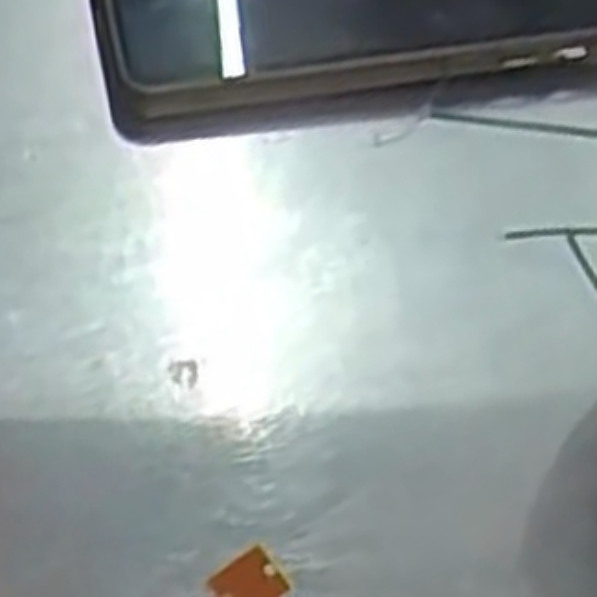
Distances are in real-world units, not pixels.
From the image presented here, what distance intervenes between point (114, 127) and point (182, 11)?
3.5cm

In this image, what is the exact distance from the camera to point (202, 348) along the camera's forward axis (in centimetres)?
32.2

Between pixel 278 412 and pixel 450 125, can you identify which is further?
pixel 450 125

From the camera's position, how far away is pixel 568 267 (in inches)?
13.58

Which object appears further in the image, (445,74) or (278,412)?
(445,74)

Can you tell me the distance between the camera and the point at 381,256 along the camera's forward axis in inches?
13.38

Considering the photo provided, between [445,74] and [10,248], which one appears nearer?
[10,248]

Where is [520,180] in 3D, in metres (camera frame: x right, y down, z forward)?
(0.056, -0.030, 0.353)

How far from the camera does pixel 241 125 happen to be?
1.193 feet

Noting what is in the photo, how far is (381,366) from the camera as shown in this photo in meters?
0.324

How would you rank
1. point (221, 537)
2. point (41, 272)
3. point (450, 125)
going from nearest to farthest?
point (221, 537), point (41, 272), point (450, 125)

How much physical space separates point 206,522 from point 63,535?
0.032m

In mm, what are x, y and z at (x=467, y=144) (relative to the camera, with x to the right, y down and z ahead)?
(43, -40, 359)

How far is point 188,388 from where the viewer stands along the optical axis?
316 millimetres

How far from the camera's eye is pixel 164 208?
0.345 metres

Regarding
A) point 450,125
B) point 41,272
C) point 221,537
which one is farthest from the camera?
point 450,125

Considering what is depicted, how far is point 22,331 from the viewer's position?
31.9cm

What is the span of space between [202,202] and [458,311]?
0.070 metres

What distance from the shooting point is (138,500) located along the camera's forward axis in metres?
0.303

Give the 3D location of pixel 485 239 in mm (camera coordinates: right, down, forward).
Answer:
(46, -14, 344)

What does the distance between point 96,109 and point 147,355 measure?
7.5 centimetres

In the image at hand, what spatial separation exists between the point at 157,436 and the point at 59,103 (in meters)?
0.098
